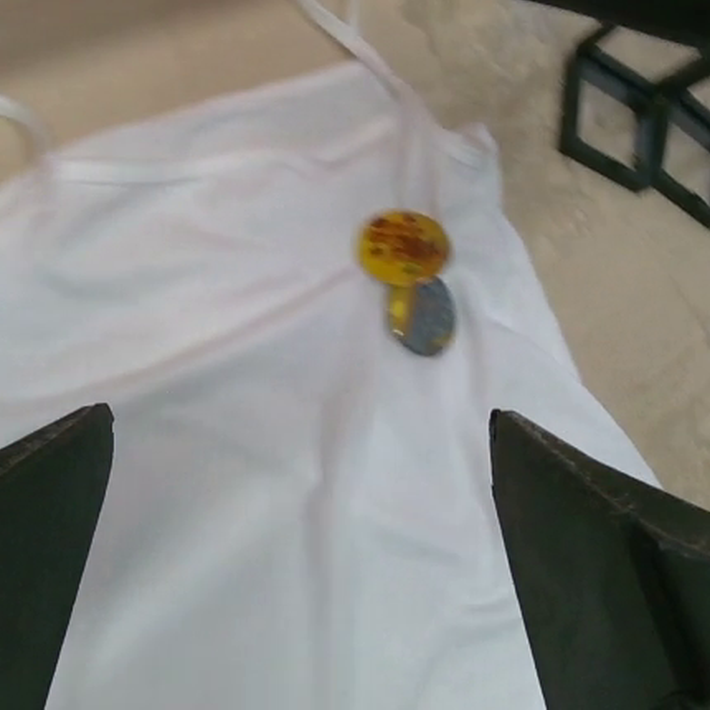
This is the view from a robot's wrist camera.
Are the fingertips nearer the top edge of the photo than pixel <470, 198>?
no
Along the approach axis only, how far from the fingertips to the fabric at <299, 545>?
0.9 in
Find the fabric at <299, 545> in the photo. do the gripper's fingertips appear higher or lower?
higher
